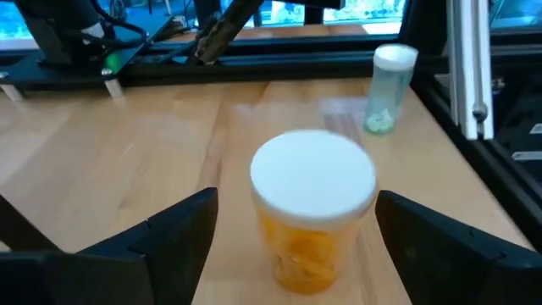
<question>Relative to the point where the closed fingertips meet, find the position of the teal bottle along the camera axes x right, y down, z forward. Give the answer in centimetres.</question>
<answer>(7.1, -6.6, 8.3)</answer>
